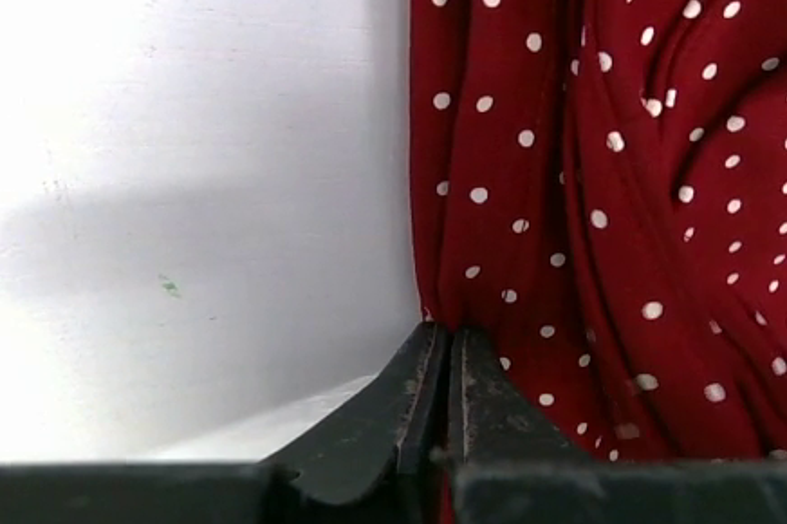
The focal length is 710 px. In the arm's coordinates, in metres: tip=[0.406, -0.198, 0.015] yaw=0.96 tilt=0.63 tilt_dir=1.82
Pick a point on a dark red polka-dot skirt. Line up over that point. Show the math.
Dark red polka-dot skirt: pixel (703, 172)
Going straight down, the gripper lands at: (450, 336)
Offset right in the image: about 0.044 m
Offset up in the image: about 0.036 m
Image right, in the arm's axes = (cos(yaw), sin(yaw)) = (cos(0.96), sin(0.96)) = (0.574, 0.819)
Image up, in the arm's axes = (-sin(yaw), cos(yaw)) = (-0.819, 0.574)
Move = offset right * image right + offset up * image up = 0.044 * (0.574, 0.819) + 0.036 * (-0.819, 0.574) = (-0.004, 0.057) m
Goal = tip + move = (0.406, -0.198) + (-0.004, 0.057) = (0.402, -0.141) m
Length of the move = sqrt((-0.004)^2 + 0.057^2) = 0.057 m
Already lined up (within 0.02 m)? 0.057 >= 0.02, so no
